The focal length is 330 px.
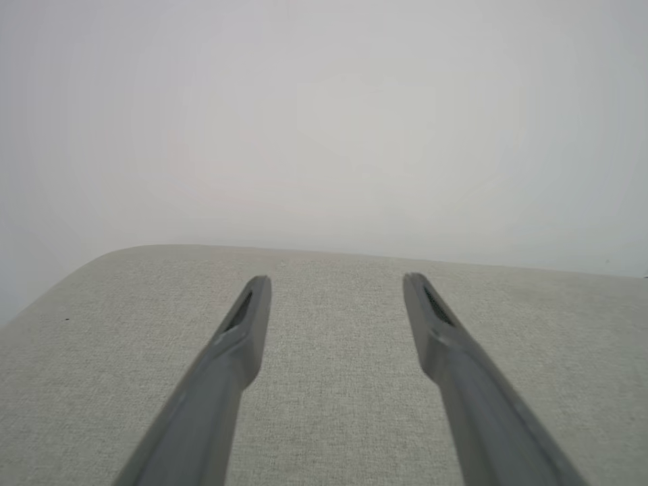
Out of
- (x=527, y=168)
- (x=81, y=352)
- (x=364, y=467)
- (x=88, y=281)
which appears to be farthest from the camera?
(x=527, y=168)

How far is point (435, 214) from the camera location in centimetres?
62.3

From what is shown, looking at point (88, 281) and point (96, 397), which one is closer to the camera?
point (96, 397)

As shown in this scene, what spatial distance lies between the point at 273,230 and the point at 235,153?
155 mm

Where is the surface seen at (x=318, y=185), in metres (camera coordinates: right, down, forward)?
(-0.011, -0.106, 0.600)

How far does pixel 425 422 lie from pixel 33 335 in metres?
0.36

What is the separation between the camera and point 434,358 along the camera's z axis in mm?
79

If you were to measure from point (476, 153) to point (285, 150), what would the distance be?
13.17 inches

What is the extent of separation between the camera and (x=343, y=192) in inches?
23.81

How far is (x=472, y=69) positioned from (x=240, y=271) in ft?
1.53

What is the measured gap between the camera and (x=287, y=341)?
304 mm

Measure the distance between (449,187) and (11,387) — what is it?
24.56 inches

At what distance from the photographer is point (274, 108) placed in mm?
536

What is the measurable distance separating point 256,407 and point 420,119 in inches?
19.18

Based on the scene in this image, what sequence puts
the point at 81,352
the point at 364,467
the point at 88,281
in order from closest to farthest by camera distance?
the point at 364,467
the point at 81,352
the point at 88,281

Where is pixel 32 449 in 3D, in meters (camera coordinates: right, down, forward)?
(-0.192, 0.136, 0.218)

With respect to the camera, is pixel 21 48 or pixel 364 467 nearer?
pixel 364 467

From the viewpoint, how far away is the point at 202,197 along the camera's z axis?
61.4 cm

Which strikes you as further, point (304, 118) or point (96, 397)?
point (304, 118)

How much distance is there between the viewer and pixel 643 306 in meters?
0.38

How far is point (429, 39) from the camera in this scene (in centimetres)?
48.2

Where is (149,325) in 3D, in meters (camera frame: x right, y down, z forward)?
(-0.167, 0.079, 0.326)

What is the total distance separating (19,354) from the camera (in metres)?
0.30
